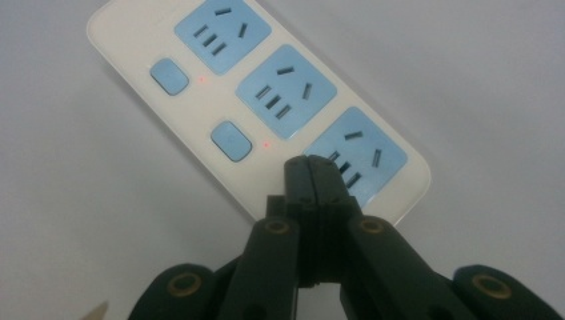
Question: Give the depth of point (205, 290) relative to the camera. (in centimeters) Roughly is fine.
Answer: 6 centimeters.

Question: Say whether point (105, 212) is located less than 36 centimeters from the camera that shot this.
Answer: Yes.

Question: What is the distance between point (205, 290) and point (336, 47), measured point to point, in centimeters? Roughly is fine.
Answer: 15 centimeters.

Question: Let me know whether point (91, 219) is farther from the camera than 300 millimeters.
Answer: No.

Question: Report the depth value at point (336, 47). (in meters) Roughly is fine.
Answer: 0.17 meters.

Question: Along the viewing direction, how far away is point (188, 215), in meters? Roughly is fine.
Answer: 0.15 meters.

